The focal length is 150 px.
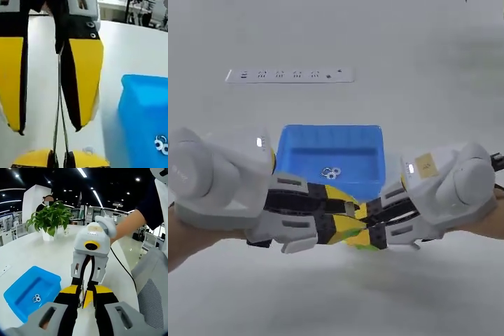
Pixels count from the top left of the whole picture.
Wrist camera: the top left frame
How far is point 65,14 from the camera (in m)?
0.09

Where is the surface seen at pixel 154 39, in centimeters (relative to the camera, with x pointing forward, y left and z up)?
(58.2, -30.2, 18.2)

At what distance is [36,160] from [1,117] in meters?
0.12

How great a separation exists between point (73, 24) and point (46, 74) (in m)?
0.20

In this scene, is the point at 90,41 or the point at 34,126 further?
the point at 34,126

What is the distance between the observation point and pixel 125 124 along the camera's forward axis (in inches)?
7.31

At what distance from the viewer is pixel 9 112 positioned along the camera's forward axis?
2.43 inches

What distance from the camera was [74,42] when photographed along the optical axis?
0.09 meters

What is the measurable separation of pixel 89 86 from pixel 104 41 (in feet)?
1.35

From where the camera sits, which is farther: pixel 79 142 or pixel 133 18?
pixel 133 18

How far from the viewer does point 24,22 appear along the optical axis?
78 mm

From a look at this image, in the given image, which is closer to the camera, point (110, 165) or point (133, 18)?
point (110, 165)

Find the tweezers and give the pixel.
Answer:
(62, 115)

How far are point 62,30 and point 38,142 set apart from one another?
12.8 cm

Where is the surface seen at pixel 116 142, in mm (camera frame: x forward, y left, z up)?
(175, -41, -70)

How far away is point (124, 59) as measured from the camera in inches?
14.70

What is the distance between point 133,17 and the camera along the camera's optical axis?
82.88 inches

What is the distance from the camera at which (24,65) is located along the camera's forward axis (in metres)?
0.07
